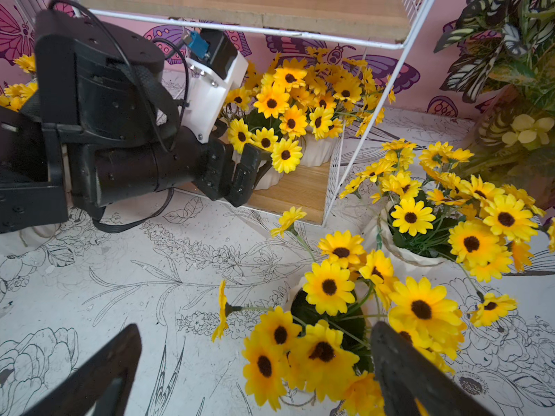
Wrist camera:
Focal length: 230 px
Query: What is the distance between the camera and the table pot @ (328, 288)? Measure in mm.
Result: 194 mm
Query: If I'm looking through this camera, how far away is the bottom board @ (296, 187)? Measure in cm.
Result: 41.1 cm
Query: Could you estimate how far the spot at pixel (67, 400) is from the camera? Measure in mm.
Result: 56 mm
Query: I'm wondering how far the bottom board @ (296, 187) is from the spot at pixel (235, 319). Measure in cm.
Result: 22.0 cm
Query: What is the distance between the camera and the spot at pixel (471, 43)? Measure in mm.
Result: 347 mm
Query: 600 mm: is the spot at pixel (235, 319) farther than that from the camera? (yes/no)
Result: No
